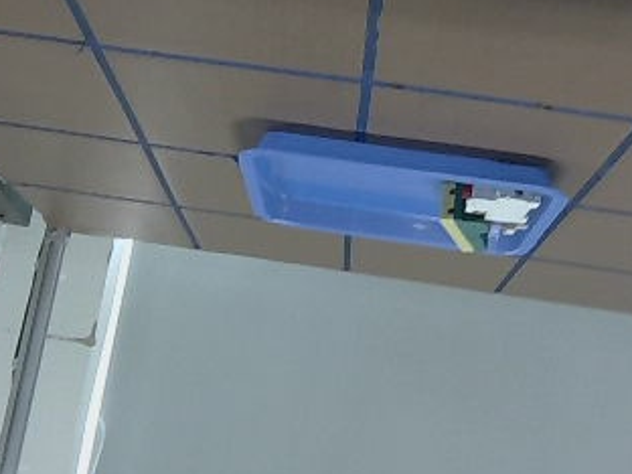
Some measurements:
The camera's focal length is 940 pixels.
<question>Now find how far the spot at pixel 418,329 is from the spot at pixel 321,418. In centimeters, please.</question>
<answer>roughly 35.2 cm</answer>
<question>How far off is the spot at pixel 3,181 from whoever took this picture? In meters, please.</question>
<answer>roughly 1.240 m</answer>
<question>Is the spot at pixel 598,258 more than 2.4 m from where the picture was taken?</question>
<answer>no</answer>
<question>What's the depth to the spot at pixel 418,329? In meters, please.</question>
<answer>roughly 2.519 m</answer>
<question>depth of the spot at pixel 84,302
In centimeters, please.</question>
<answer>roughly 253.8 cm</answer>
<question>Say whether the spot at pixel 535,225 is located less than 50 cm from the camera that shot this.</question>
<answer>no</answer>
